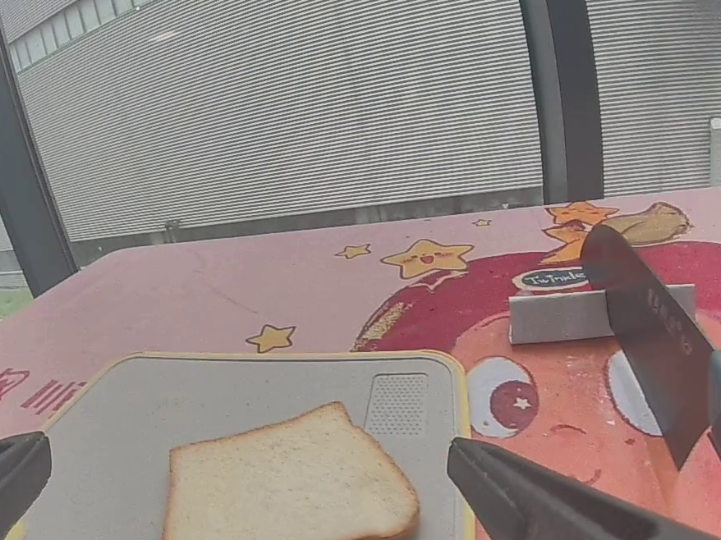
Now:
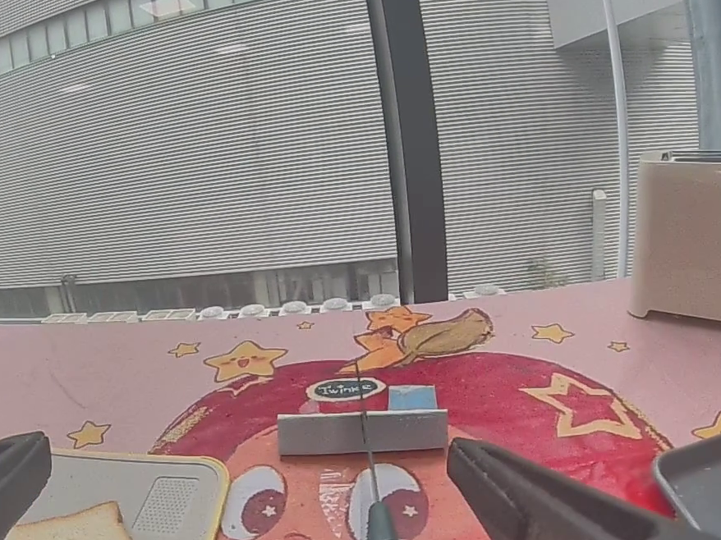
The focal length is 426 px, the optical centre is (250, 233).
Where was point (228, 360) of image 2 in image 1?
[409, 258]
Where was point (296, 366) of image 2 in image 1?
[489, 259]
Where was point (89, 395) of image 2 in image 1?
[260, 306]
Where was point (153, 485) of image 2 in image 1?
[374, 385]
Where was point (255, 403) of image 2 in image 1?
[459, 296]
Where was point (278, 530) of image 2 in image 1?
[541, 423]
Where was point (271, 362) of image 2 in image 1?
[459, 257]
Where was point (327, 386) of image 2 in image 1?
[534, 276]
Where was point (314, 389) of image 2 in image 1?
[521, 279]
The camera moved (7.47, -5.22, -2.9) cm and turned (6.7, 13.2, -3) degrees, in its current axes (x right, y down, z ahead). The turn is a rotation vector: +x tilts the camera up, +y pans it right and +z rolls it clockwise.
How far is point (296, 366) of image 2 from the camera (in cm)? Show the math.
Match in image 1: (489, 259)
Lens distortion: too large to triangulate
Depth: about 38.7 cm
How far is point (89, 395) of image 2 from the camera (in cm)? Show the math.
Match in image 1: (260, 306)
Lens distortion: too large to triangulate
Depth: about 37.8 cm
